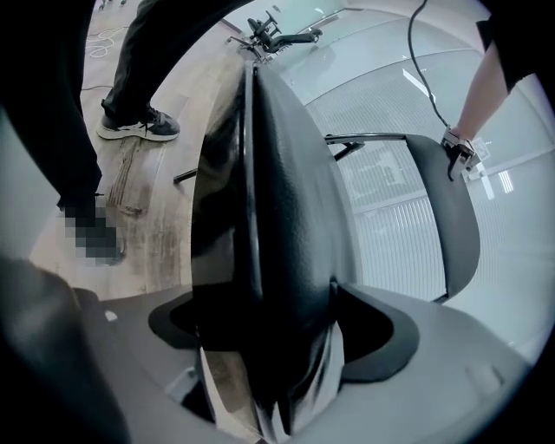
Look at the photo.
point (384, 237) z distance from camera:
60.0 cm
point (200, 119) distance to camera:
45.8 cm
farther target (point (204, 122), point (376, 115)):
point (376, 115)
farther from lens, point (173, 175) or point (381, 199):
point (381, 199)
camera-to-point (361, 159) distance:
71.1 cm
distance point (173, 175) to point (200, 119):
31.8 cm
